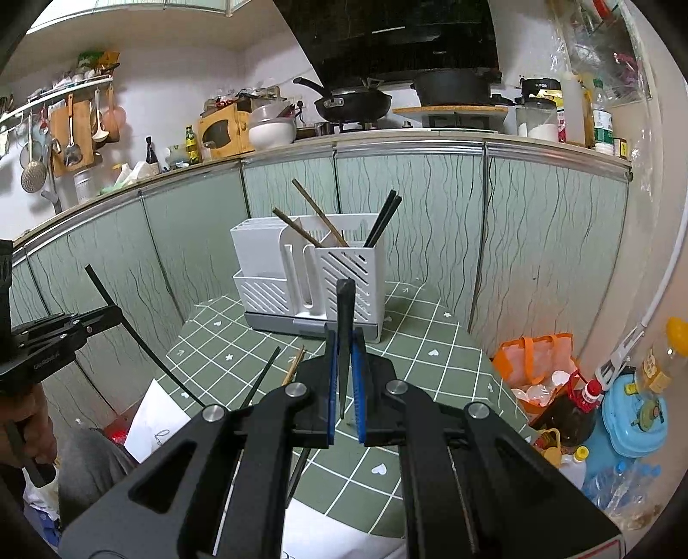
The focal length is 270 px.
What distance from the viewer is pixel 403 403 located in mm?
73

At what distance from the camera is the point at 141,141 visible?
957mm

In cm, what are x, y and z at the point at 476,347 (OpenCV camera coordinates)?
(21.3, 11.4, 36.6)

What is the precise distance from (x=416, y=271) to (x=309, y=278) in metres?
0.51

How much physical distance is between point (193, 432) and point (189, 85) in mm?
1789

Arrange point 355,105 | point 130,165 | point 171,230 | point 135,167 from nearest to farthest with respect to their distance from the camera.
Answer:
point 135,167, point 171,230, point 355,105, point 130,165

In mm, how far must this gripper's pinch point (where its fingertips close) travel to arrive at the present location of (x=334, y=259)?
228

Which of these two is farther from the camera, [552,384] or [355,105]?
[355,105]

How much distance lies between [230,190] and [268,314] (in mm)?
748

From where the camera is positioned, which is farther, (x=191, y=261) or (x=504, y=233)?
(x=191, y=261)

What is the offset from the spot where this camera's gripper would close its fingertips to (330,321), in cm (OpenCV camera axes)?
(-1.8, 3.5, 27.6)

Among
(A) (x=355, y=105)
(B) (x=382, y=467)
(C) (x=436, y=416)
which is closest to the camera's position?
(C) (x=436, y=416)

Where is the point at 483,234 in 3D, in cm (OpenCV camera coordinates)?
(38.2, -10.7, 63.3)

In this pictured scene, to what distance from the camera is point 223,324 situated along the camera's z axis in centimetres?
48.3

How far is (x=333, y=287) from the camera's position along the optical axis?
0.38 metres

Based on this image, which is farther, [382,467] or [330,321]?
[330,321]

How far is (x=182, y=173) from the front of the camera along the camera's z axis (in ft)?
2.51

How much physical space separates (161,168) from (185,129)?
0.28 m

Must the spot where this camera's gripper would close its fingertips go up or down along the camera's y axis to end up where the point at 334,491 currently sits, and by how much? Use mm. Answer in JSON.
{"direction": "down", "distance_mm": 186}

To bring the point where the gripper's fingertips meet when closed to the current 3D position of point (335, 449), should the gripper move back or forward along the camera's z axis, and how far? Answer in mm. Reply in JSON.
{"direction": "forward", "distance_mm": 123}

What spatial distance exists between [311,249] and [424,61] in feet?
3.65

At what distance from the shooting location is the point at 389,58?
0.89m

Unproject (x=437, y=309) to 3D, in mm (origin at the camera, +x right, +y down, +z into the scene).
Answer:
(178, 65, 465)

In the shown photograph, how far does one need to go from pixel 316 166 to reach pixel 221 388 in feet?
2.34

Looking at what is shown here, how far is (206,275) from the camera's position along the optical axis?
94.0cm

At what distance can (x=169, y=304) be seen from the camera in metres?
0.81

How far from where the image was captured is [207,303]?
56.0 centimetres
